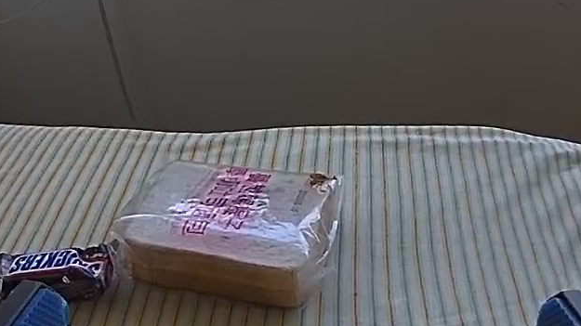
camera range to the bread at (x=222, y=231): 0.271 m
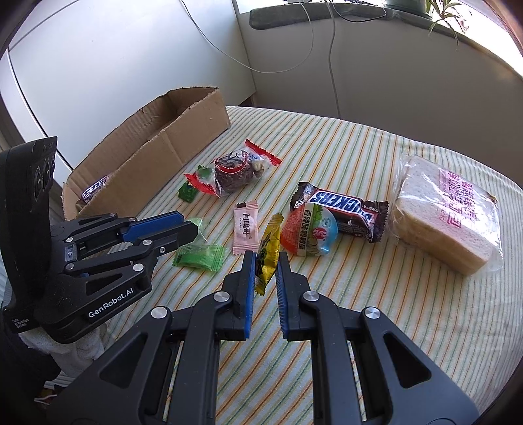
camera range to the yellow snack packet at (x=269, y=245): 0.111 m
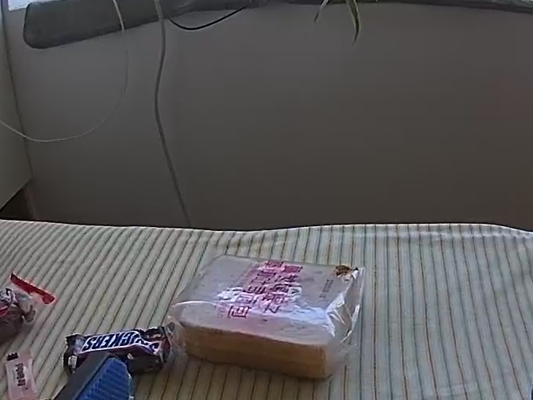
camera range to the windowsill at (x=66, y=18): 0.641 m
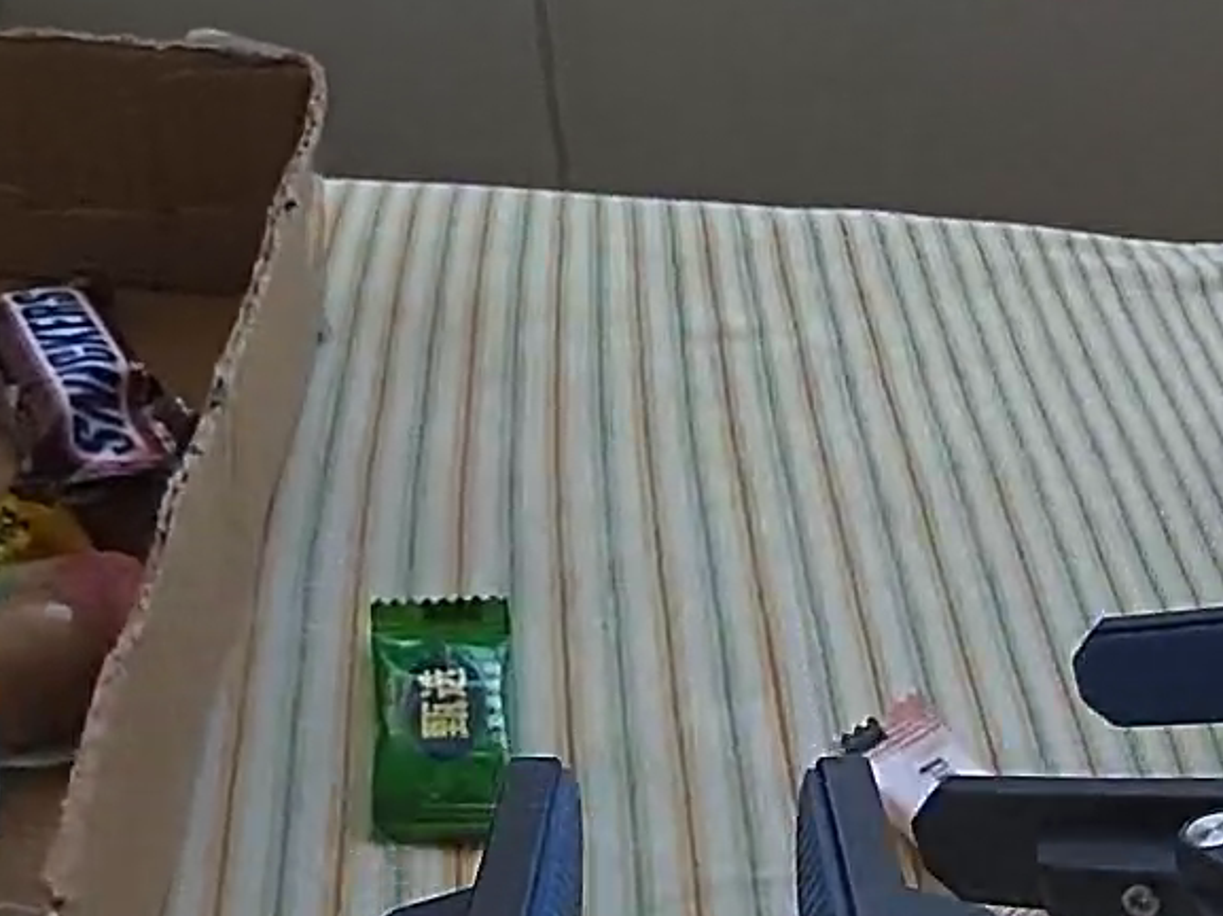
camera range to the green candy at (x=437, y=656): 0.217 m
